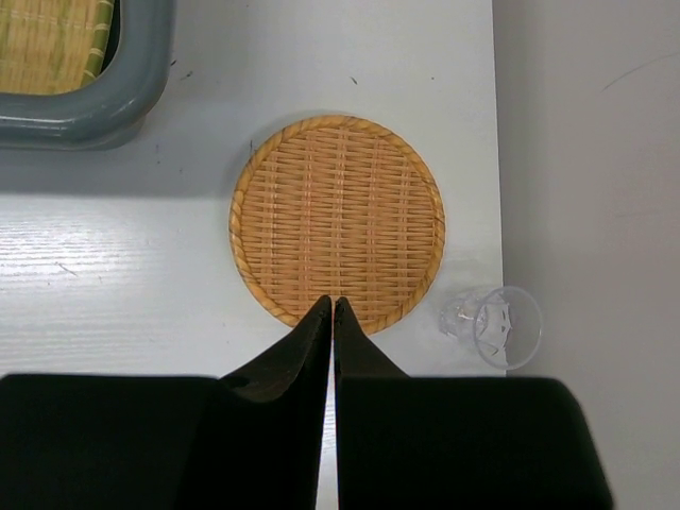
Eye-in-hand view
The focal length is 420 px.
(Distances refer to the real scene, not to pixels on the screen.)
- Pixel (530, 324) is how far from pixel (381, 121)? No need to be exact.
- Somewhere around 213mm.
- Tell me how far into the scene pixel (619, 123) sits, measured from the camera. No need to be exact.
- 307mm from the camera.
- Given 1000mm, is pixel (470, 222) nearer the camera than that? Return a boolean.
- True
